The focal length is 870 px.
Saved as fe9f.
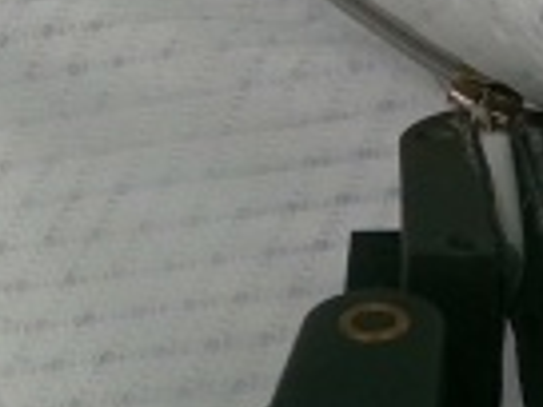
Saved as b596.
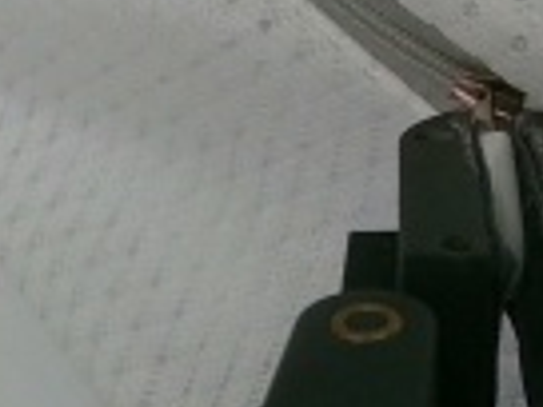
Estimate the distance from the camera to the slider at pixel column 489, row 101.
10.7 centimeters
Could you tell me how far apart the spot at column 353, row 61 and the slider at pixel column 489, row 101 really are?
2.7 centimeters
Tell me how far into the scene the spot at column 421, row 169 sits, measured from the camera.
9.1 centimeters
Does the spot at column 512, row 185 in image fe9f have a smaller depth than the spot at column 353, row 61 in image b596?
Yes
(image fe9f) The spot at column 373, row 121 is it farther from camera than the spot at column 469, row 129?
Yes
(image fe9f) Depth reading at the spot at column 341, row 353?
6.9 centimeters
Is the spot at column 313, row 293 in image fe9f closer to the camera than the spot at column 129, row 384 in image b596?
Yes
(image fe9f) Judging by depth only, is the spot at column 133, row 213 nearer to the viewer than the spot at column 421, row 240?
No
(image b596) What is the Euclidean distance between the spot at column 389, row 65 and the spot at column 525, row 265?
4.7 centimeters
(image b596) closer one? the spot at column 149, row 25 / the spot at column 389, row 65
The spot at column 389, row 65
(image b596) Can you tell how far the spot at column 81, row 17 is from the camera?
16.3 centimeters
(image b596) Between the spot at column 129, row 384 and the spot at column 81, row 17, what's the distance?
6.6 centimeters
